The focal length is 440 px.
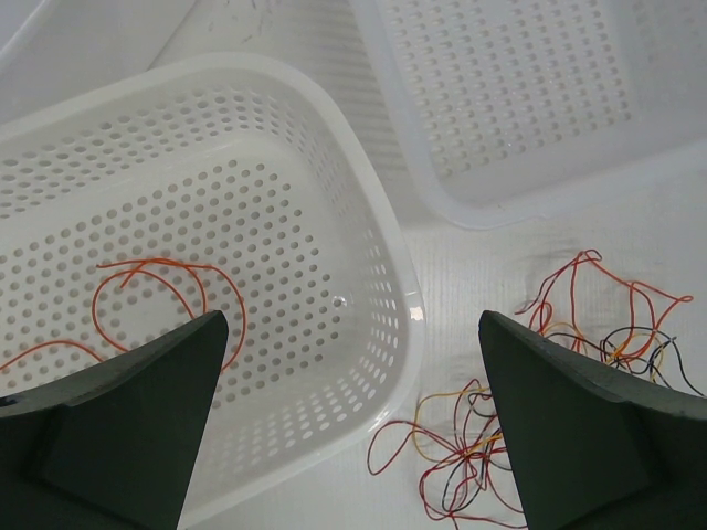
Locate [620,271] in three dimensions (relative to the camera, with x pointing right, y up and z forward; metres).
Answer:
(0.215, 0.001, 0.349)

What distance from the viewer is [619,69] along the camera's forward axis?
0.35m

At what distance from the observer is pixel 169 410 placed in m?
0.10

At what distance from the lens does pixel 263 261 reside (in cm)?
32.5

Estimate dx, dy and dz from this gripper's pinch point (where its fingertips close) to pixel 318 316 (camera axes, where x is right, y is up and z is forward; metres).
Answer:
(-0.027, -0.016, 0.179)

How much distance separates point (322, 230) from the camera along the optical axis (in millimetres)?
328

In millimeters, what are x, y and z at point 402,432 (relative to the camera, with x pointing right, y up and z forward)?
(36, -124, 335)

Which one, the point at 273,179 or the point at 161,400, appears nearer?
the point at 161,400

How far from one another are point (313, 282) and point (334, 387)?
7.8 centimetres

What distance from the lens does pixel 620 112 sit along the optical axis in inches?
13.73

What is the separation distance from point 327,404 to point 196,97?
0.21m

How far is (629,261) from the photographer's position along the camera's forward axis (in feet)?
1.15

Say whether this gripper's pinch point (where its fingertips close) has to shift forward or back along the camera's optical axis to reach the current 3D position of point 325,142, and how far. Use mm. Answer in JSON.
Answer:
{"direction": "forward", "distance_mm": 117}

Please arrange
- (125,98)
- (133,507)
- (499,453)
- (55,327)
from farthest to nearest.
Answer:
(499,453)
(55,327)
(125,98)
(133,507)

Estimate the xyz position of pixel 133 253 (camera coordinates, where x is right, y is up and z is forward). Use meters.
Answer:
(-0.164, 0.014, 0.317)

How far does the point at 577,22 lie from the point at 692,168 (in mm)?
174

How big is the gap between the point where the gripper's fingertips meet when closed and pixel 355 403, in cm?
13.7

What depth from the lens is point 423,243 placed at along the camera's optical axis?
338 mm

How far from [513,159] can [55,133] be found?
0.31m

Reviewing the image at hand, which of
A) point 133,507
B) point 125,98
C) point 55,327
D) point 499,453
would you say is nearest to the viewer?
point 133,507

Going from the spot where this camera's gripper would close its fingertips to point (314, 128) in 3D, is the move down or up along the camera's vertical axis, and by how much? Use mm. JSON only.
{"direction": "up", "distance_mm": 105}

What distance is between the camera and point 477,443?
1.105 feet

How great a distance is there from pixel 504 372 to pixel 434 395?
0.689ft

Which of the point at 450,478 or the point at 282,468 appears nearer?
the point at 282,468

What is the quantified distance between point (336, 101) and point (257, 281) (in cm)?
15.0

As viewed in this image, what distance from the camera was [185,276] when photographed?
320mm

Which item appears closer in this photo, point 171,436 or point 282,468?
point 171,436
